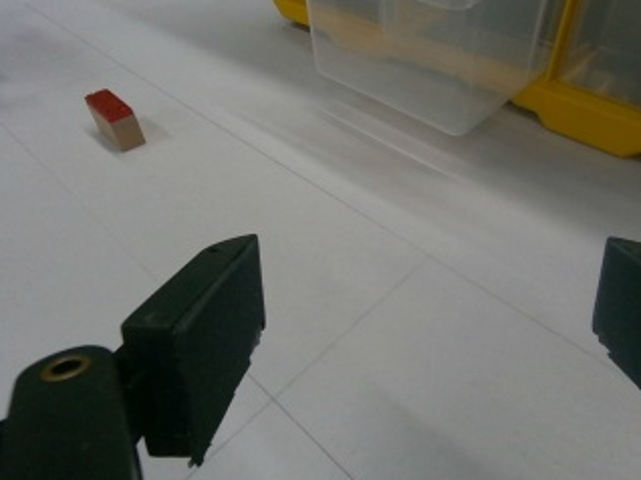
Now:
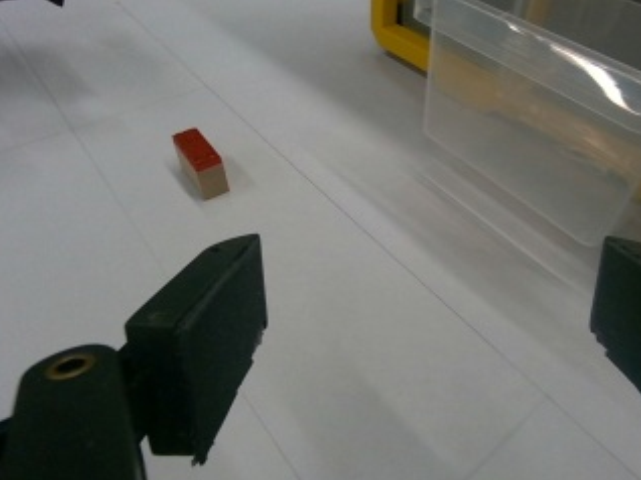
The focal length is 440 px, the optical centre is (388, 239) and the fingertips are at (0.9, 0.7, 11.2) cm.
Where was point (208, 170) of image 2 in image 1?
[120, 121]
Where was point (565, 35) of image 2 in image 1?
out of view
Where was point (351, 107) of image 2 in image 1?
[259, 69]
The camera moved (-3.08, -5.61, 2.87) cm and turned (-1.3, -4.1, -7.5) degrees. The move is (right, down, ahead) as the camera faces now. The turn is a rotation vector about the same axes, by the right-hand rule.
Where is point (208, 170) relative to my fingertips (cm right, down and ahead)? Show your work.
In image 1: (120, 121)
Lens distortion: small
With the camera's turn undone = (120, 121) rotated by (1.3, 4.1, 7.5) degrees = (177, 84)
Disparity in y = 84 - 170 = -86 px
Pixels from centre = 84 - 239 = -155 px
Depth = (focal length * move down - pixels from centre * move ahead) / disparity = (440 * (-5.61) - (-155) * 2.87) / (-86) = (-2468.4 - (-444.85)) / (-86) = -2023.55 / (-86) = 23.5 cm
Right of the camera = (x - centre x) * depth / focal length = (208 - 388) * 23.5 / 440 = -9.6 cm
Down from the camera = (y - centre y) * depth / focal length = (170 - 239) * 23.5 / 440 = -3.7 cm
From the fingertips = (right, down, depth) - fingertips = (-9.6, -3.7, 23.5) - (0.9, 0.7, 11.2) = (-10.5, -4.4, 12.3) cm
Between the fingers? no
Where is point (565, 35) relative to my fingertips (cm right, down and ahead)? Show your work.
In image 1: out of view, so can't triangulate
Estimated depth: about 22.6 cm
Right of the camera: about 9.2 cm
Down from the camera: about -10.6 cm
From the fingertips = (right, down, depth) - fingertips = (9.2, -10.6, 22.6) - (0.9, 0.7, 11.2) = (8.3, -11.3, 11.4) cm
Between the fingers? no
